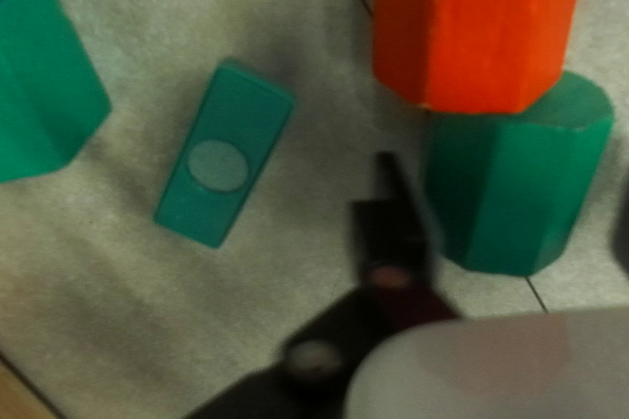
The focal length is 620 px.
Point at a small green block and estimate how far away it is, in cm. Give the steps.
Location: (247, 107)
Endpoints: (187, 137), (260, 173)
Size in pixels = sqrt((260 - 187)^2 + (173 - 137)^2) = 81 px
Real size: about 1.9 cm
Distance = focal length * real size / size in pixels = 620 * 1.9 / 81 = 14.5 cm
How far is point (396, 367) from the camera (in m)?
0.077
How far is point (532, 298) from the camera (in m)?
0.195
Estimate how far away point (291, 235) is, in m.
0.192
